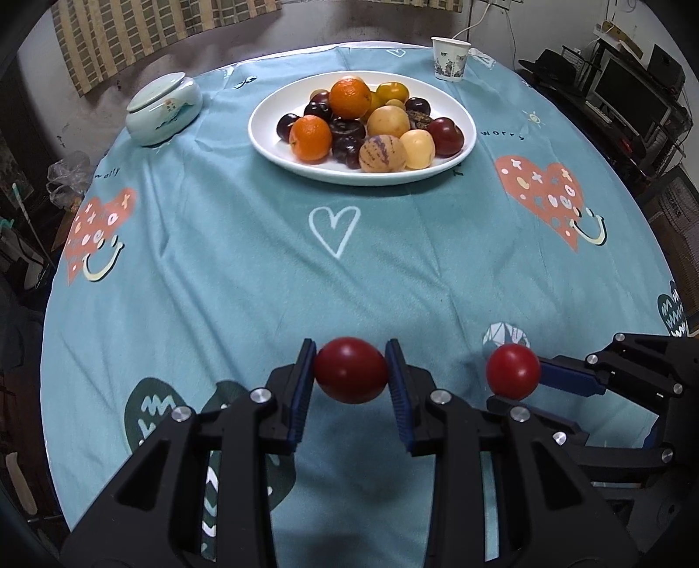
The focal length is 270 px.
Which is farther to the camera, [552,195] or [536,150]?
[536,150]

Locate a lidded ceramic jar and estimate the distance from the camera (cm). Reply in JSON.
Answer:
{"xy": [163, 109], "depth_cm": 25.5}

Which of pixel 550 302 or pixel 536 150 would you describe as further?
pixel 536 150

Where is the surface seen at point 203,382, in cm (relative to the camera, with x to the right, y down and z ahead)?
(-10.2, 7.4, 15.7)

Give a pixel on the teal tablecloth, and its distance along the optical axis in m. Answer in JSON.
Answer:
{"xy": [244, 279], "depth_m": 0.196}

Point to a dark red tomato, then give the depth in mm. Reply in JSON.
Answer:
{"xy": [351, 370], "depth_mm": 102}

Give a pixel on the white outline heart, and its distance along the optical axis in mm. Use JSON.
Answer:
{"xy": [333, 229], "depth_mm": 214}

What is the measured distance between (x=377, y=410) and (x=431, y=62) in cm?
58.3

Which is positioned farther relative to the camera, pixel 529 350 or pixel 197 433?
pixel 529 350

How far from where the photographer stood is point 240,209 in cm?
22.5

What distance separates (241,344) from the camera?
17.3 centimetres

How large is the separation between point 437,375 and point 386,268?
8.6 centimetres

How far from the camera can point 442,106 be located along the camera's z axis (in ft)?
0.931

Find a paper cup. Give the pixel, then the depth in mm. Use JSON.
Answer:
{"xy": [450, 59], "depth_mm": 326}

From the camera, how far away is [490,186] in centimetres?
24.0

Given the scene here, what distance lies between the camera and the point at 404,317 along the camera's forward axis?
0.183 meters

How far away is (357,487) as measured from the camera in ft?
0.427

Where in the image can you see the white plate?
[266,144]

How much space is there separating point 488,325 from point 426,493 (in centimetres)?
12.9

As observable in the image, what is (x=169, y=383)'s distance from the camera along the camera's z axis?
0.507ft

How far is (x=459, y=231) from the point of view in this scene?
0.214 m

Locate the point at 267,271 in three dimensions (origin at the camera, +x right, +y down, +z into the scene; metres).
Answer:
(-0.063, -0.004, 0.199)

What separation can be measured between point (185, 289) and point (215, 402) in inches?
3.72
